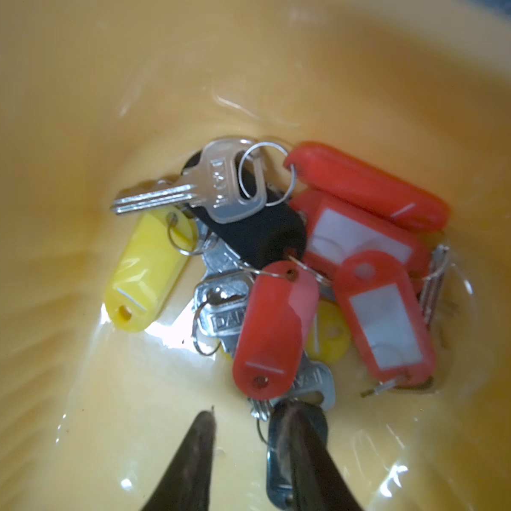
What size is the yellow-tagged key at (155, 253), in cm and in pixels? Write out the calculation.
Real size ≈ 4.8 cm
Endpoints: (116, 327), (178, 210)
Size in pixels = √((178 - 116)² + (327 - 210)²) = 132 px
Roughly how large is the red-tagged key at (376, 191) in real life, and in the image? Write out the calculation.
Real size ≈ 5.5 cm
Endpoints: (290, 153), (446, 222)
Size in pixels = √((446 - 290)² + (222 - 153)²) = 171 px
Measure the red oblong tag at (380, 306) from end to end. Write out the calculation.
Real size ≈ 4.8 cm
Endpoints: (359, 253), (411, 386)
Size in pixels = √((411 - 359)² + (386 - 253)²) = 143 px
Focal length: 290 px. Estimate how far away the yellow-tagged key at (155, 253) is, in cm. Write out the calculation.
Depth = focal length × real size / size in pixels = 290 × 4.8 / 132 = 10.5 cm
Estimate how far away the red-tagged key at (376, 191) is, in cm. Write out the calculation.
Depth = focal length × real size / size in pixels = 290 × 5.5 / 171 = 9.3 cm
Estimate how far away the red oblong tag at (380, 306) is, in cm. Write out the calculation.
Depth = focal length × real size / size in pixels = 290 × 4.8 / 143 = 9.7 cm
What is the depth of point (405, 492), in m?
0.114
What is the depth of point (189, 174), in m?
0.092
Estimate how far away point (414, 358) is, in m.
0.095
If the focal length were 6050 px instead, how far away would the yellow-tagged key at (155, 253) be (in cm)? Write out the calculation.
Depth = focal length × real size / size in pixels = 6050 × 4.8 / 132 = 220.0 cm
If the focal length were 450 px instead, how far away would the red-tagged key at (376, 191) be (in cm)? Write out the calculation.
Depth = focal length × real size / size in pixels = 450 × 5.5 / 171 = 14.5 cm
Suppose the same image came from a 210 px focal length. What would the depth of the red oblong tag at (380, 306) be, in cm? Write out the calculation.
Depth = focal length × real size / size in pixels = 210 × 4.8 / 143 = 7.0 cm
